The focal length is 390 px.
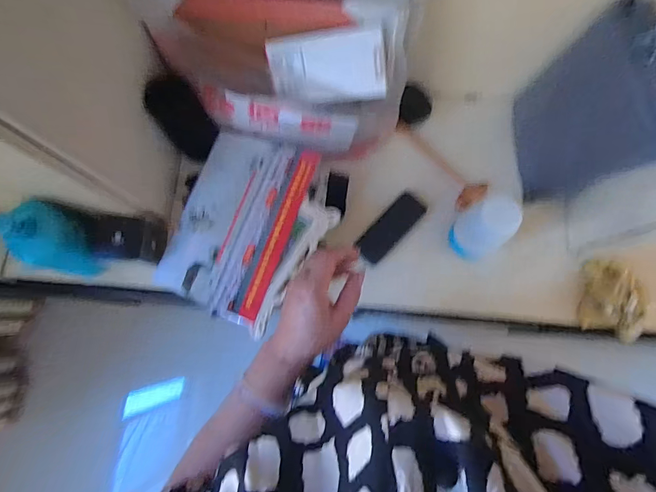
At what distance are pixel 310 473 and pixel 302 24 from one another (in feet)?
1.868

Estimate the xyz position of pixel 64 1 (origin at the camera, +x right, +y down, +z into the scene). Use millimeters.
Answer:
(-314, -292, 437)

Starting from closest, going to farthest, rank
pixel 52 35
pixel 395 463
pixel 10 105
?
pixel 395 463 < pixel 10 105 < pixel 52 35

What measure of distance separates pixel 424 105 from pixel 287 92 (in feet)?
0.999

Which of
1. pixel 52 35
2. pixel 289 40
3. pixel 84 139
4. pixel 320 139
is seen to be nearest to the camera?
pixel 52 35

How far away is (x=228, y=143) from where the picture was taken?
68.6 centimetres

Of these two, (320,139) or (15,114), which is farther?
(320,139)

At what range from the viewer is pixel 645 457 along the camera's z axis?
0.578ft

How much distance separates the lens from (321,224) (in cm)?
62.3

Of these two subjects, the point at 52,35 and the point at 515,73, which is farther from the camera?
the point at 515,73

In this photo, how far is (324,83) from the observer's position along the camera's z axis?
1.866 ft

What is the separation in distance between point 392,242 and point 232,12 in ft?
1.482

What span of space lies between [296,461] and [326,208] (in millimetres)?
449

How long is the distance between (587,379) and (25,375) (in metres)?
1.563

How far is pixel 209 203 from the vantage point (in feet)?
2.243

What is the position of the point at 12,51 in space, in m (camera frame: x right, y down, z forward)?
(-0.335, -0.206, 0.391)

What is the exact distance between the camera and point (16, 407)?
128.6cm

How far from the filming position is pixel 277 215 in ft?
2.114

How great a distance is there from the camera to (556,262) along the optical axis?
726 millimetres

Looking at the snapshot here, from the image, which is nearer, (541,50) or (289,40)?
(289,40)

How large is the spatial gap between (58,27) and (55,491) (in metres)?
1.747

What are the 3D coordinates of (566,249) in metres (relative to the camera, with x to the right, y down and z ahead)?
(0.430, 0.004, 0.713)

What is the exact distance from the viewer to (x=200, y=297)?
0.641 meters
